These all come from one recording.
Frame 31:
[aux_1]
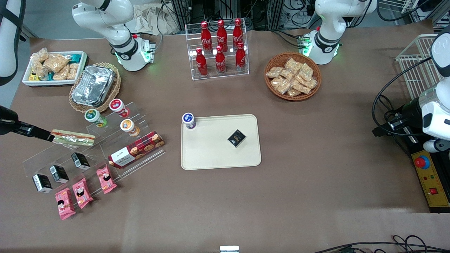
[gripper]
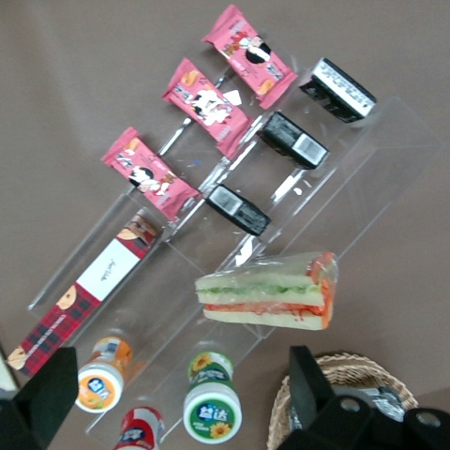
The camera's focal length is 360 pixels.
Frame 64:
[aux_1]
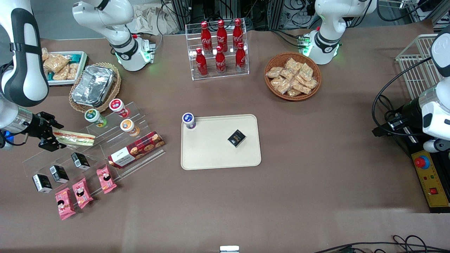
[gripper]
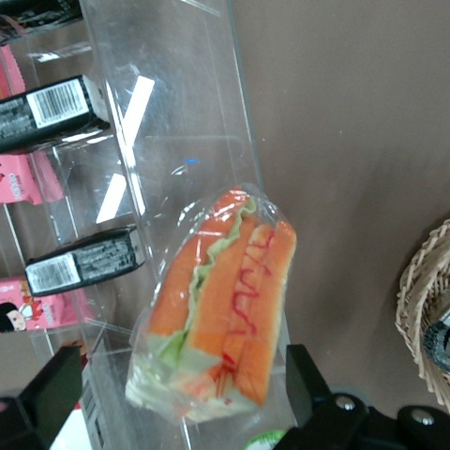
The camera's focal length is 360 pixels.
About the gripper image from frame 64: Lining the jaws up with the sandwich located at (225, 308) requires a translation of 1.5 cm to the right and 2.8 cm up.
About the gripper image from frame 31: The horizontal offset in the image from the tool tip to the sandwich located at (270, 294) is 6.3 cm to the right.
